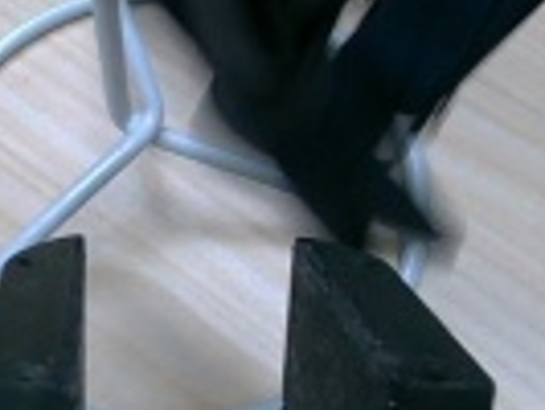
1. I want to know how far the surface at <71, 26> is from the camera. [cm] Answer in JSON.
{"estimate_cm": 26.3}
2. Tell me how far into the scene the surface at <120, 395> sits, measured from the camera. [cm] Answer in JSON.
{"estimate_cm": 21.1}
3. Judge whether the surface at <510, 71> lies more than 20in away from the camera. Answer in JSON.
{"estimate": false}
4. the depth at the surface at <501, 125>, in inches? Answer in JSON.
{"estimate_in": 10.1}
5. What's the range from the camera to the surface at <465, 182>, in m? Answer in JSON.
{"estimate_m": 0.247}
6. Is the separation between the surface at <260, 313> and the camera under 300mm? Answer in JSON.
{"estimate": true}
